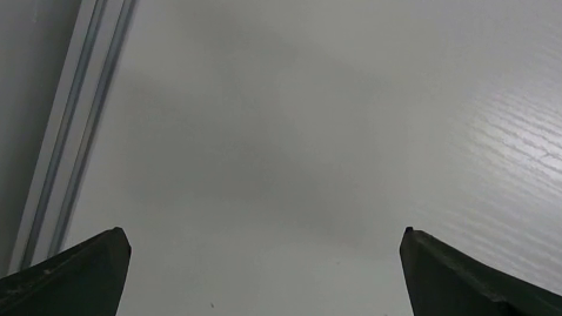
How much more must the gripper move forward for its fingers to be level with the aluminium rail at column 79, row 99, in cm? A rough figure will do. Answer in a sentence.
Projected onto the approach axis, the distance from the fingertips to the aluminium rail at column 79, row 99 comes to 15 centimetres.
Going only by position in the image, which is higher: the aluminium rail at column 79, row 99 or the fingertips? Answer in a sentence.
The aluminium rail at column 79, row 99 is higher in the image.
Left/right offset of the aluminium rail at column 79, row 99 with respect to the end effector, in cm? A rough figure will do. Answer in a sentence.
To be in line with the aluminium rail at column 79, row 99, the fingertips should slide 12 centimetres to the left.
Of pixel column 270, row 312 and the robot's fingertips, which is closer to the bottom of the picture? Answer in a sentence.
Pixel column 270, row 312 is nearer the bottom of the picture than the robot's fingertips.
